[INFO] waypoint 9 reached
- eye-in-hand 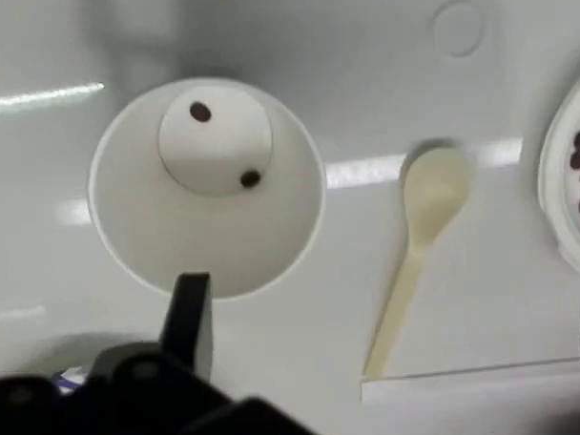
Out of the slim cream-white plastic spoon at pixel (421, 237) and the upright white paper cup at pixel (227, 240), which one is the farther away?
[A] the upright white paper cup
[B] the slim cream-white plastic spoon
[B] the slim cream-white plastic spoon
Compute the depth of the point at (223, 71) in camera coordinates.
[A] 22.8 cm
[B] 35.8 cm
[B] 35.8 cm
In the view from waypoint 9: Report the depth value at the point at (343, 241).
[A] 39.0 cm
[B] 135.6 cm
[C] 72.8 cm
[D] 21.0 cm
[A] 39.0 cm
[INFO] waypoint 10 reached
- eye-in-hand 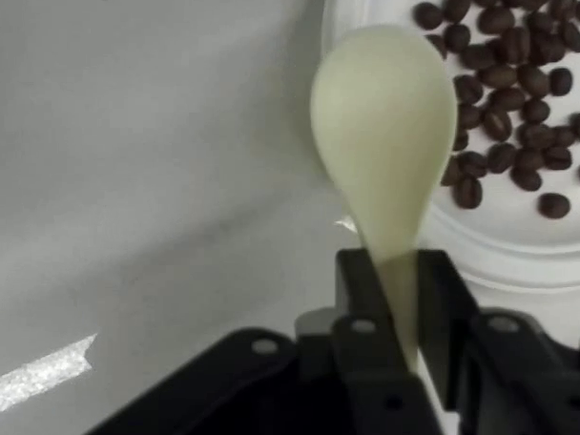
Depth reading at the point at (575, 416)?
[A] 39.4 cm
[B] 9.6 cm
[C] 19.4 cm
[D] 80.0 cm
[B] 9.6 cm
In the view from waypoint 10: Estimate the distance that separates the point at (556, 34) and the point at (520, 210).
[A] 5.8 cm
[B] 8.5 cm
[A] 5.8 cm
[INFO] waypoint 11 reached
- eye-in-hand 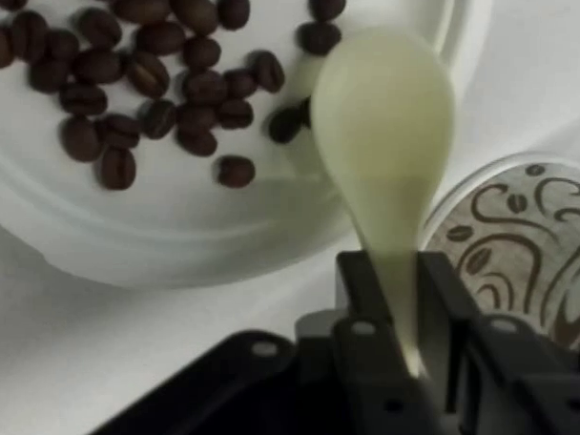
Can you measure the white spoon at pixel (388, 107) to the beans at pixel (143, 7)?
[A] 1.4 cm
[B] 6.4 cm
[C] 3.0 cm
[B] 6.4 cm
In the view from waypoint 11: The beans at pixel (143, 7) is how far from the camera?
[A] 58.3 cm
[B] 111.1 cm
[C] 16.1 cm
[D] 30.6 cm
[C] 16.1 cm
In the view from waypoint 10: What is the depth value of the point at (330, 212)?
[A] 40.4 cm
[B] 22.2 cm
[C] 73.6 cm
[B] 22.2 cm
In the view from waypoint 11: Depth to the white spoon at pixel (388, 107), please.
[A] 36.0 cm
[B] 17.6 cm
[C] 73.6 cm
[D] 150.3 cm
[B] 17.6 cm
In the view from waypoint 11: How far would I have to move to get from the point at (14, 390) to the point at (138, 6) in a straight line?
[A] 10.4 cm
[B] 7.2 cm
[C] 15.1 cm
[A] 10.4 cm
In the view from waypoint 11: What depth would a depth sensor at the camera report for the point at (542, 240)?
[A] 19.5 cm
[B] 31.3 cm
[A] 19.5 cm
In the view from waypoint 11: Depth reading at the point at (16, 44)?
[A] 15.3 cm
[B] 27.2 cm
[A] 15.3 cm
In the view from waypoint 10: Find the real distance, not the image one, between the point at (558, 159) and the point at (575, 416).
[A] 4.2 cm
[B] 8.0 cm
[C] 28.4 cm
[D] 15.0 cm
[D] 15.0 cm
